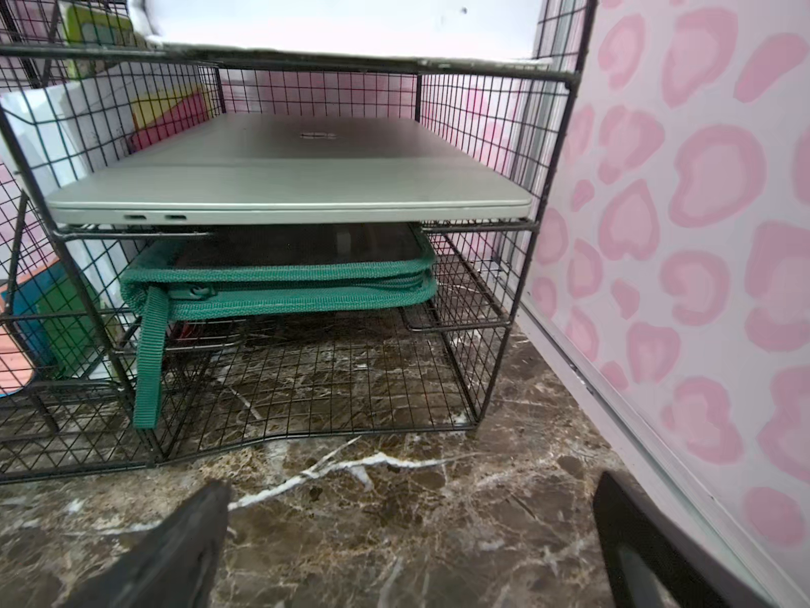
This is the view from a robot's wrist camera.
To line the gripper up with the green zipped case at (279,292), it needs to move 7.4 cm left.
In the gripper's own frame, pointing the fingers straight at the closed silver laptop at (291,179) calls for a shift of 5.7 cm left and 6.4 cm up.
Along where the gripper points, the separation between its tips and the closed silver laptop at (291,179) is 11.9 cm.
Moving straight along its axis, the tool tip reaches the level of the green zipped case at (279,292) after 12.3 cm.
